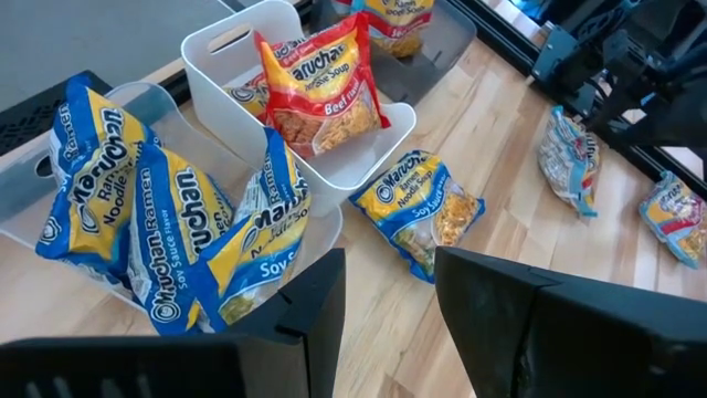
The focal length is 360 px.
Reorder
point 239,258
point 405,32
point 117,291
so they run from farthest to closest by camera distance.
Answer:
point 405,32 → point 117,291 → point 239,258

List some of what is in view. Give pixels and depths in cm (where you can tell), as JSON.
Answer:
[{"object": "clear bin", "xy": [164, 108]}, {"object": "blue packet", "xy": [425, 210], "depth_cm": 37.7}, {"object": "white bin", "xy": [230, 66], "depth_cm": 36.4}]

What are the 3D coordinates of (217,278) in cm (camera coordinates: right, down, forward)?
(-7.5, 4.1, 19.2)

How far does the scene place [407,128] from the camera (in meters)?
0.363

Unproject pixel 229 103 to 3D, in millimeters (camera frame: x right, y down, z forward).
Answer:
(-107, -83, 299)

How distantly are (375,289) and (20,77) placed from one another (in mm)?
1278

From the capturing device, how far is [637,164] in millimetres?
644

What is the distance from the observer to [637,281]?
1.671ft

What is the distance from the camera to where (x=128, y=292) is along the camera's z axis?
0.229 metres

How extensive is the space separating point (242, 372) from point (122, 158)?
0.243 meters

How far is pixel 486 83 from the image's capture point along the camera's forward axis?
0.588 m

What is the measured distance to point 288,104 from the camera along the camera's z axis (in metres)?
0.300

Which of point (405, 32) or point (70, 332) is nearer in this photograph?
point (70, 332)

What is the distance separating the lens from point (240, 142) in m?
0.335

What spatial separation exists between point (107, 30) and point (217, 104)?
123.5cm

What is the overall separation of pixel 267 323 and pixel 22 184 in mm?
279

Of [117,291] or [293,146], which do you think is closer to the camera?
[117,291]

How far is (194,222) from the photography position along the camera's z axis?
22.8 cm
